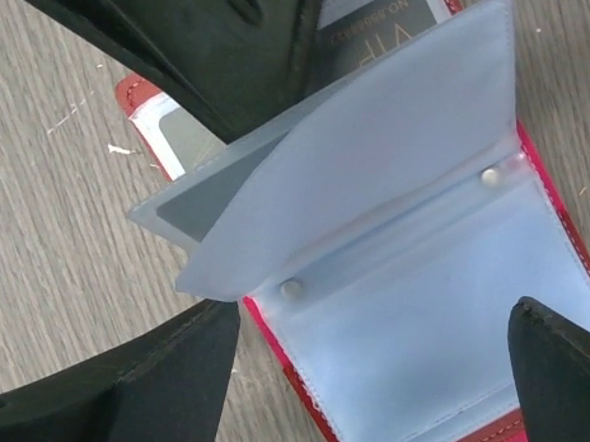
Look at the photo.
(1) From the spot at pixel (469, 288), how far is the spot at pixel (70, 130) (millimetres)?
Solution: 133
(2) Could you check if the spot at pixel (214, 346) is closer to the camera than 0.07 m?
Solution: no
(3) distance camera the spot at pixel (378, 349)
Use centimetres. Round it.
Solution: 17
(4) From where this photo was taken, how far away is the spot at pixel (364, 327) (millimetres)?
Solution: 168
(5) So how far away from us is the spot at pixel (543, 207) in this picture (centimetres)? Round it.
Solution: 16
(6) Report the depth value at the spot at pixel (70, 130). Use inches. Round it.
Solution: 7
